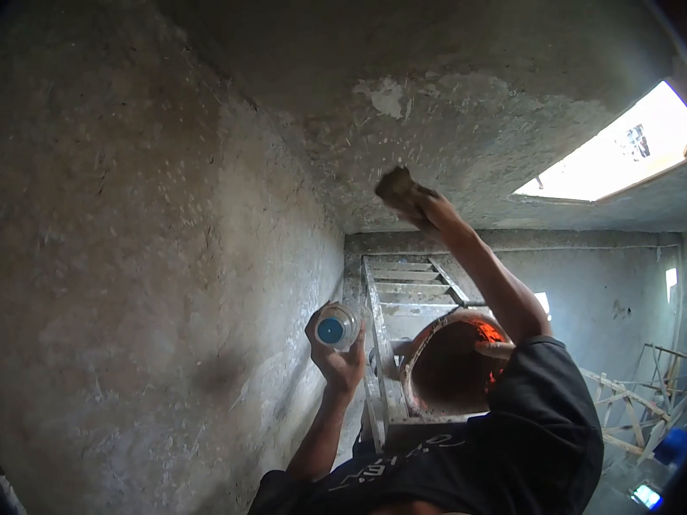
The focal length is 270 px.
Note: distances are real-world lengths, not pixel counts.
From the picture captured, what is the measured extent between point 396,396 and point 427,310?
60.6cm

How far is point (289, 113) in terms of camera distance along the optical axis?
54.8 centimetres

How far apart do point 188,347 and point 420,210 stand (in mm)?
434

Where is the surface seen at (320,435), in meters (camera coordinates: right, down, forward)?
(-0.034, 0.292, 0.360)

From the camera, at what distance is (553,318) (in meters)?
1.936

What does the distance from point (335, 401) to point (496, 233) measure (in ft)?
7.238

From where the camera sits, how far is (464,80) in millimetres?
410

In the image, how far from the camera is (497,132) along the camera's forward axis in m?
0.588

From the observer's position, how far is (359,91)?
0.487 m

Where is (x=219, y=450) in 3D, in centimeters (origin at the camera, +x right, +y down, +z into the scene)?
(-22.9, 36.9, 36.0)

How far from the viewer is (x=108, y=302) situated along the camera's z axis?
18.8 centimetres

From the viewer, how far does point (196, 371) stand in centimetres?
33.9

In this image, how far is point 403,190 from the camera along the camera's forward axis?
1.476 ft

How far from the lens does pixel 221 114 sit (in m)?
0.372

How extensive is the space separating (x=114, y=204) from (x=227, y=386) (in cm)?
38.3

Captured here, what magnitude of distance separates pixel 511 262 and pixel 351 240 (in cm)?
150.7

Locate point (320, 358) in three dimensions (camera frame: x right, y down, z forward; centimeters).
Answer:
(-3.2, 14.6, 36.4)
